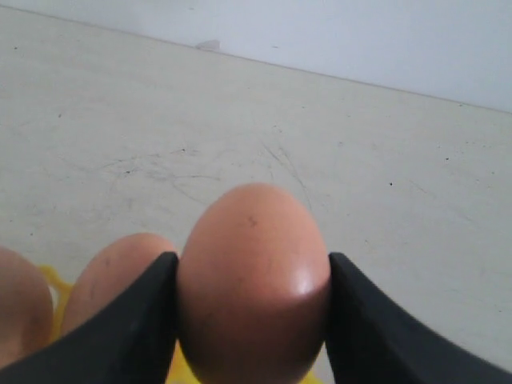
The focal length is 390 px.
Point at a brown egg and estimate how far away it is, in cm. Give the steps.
Pixel: (254, 270)
Opposite edges: (177, 284), (329, 284)
Apparent size = 329 - 177 = 152 px
Physical size ≈ 3.8 cm
Distance = focal length × physical size / apparent size = 390 × 3.8 / 152 = 9.8 cm
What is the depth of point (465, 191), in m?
0.27
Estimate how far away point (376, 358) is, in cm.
7.6
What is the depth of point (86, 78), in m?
0.30
